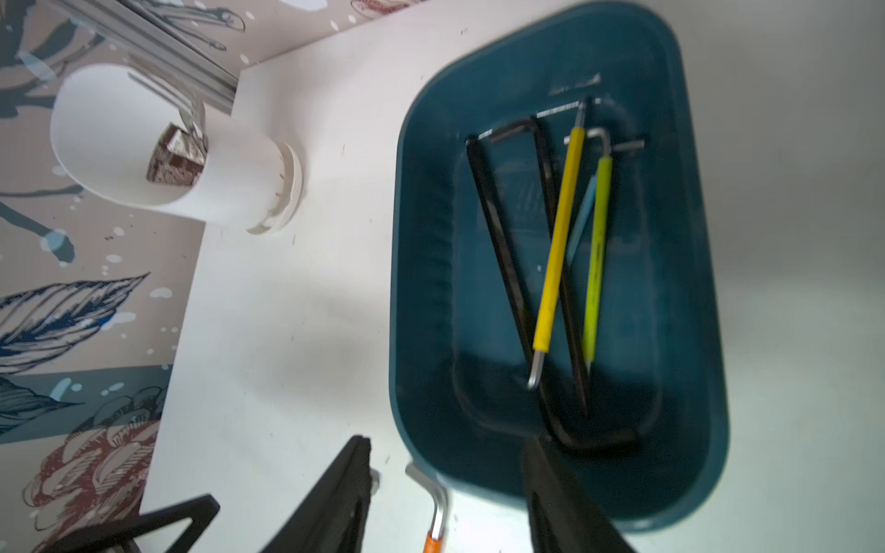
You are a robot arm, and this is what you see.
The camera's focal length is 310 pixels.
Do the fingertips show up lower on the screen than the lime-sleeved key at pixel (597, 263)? Yes.
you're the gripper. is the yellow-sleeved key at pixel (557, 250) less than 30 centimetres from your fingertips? Yes
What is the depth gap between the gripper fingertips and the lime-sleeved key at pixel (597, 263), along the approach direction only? Approximately 12.0 centimetres.
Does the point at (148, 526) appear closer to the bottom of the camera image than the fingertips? Yes.
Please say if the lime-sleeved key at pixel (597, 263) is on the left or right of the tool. Right.
